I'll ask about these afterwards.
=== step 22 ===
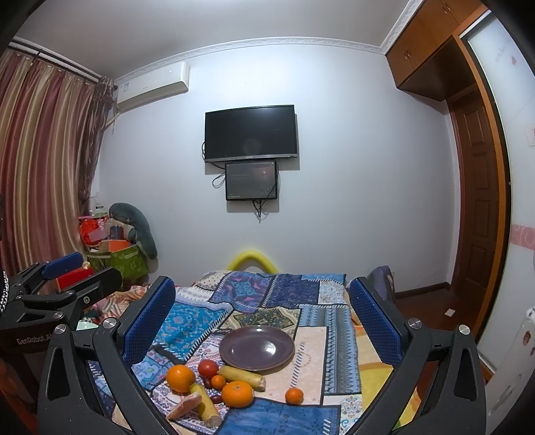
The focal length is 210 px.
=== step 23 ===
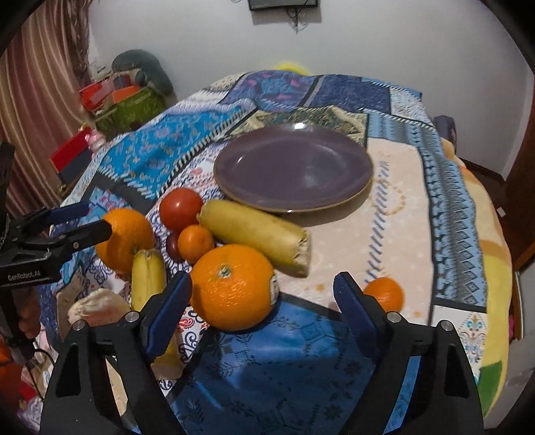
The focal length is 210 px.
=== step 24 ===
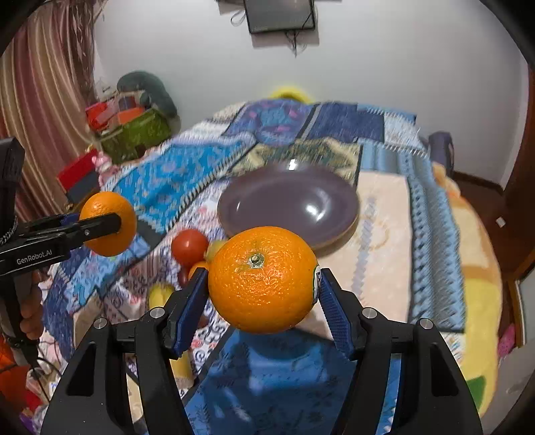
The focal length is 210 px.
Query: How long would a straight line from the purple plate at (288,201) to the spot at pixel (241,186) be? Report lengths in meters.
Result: 0.079
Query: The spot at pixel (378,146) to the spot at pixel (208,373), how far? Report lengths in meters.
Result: 0.506
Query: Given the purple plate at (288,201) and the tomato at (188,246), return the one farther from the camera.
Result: purple plate
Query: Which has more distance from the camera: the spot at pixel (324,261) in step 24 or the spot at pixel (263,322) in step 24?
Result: spot at pixel (324,261) in step 24
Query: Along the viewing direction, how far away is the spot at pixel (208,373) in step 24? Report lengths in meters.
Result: 0.145
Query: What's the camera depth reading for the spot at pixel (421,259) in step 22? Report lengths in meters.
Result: 1.524
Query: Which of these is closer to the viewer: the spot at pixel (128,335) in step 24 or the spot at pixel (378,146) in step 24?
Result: spot at pixel (128,335) in step 24
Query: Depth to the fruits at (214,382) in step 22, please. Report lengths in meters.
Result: 0.331
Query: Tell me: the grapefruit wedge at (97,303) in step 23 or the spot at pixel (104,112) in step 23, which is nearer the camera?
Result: grapefruit wedge at (97,303) in step 23
